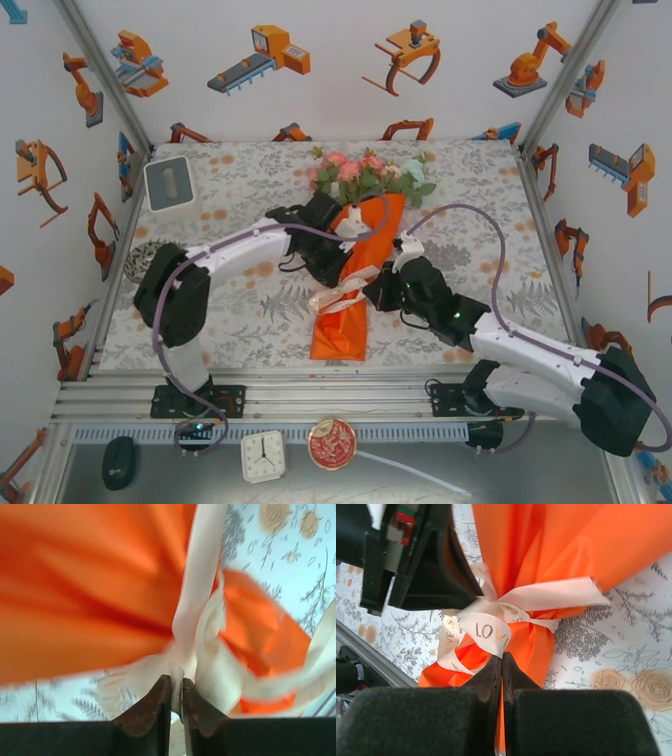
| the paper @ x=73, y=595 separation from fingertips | 80mm |
